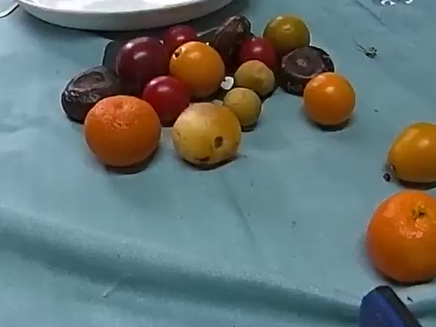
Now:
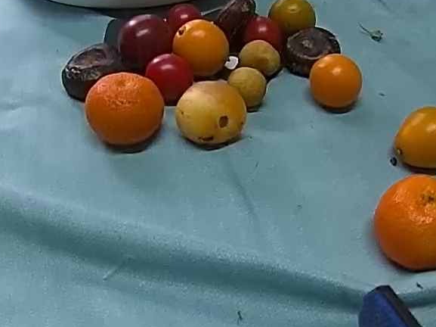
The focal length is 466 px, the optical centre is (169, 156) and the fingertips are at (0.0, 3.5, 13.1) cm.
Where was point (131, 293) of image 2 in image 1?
[129, 309]
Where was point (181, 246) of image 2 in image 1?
[178, 263]
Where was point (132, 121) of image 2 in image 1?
[130, 143]
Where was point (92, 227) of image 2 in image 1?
[92, 246]
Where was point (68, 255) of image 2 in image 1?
[69, 273]
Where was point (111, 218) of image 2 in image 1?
[110, 237]
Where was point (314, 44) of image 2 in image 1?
[308, 63]
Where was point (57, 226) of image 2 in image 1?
[58, 245]
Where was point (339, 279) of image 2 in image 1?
[332, 294]
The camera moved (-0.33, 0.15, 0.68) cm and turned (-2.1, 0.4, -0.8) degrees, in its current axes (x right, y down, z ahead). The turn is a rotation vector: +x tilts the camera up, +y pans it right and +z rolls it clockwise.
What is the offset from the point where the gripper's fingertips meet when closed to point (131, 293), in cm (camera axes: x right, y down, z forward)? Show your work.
Same point in image 1: (129, 309)
Lens distortion: small
With the camera's turn undone = (129, 309) rotated by (2.1, -0.4, 0.8) degrees = (124, 290)
Shift in x = 124 - 131 = -7 px, too small to triangulate
Depth by eye: about 19.5 cm
Right of the camera: about -1.7 cm
Down from the camera: about 5.9 cm
From the fingertips = (right, down, depth) - fingertips = (-1.7, 5.9, 19.5) - (0.0, 3.5, 13.1) = (-1.7, 2.4, 6.4) cm
Between the fingers? no
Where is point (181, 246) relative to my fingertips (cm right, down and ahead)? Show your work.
Same point in image 1: (178, 263)
Lens distortion: small
With the camera's turn undone = (178, 263) rotated by (2.1, -0.4, 0.8) degrees = (173, 245)
Shift in x = 173 - 181 = -8 px, too small to triangulate
Depth by eye: about 20.4 cm
Right of the camera = (x - centre x) * depth / focal length = (181 - 169) * 20.4 / 466 = 0.5 cm
Down from the camera = (y - centre y) * depth / focal length = (246 - 156) * 20.4 / 466 = 3.9 cm
From the fingertips = (right, down, depth) - fingertips = (0.5, 3.9, 20.4) - (0.0, 3.5, 13.1) = (0.5, 0.4, 7.3) cm
Between the fingers? no
